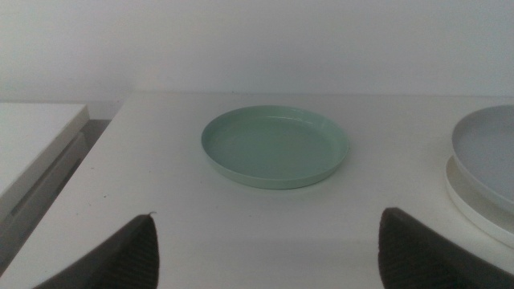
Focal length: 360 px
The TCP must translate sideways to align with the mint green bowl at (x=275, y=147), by 0.022m right.
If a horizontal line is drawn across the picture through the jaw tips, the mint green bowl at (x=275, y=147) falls above it.
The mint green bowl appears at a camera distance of 0.477m.
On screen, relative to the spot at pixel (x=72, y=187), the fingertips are lower.
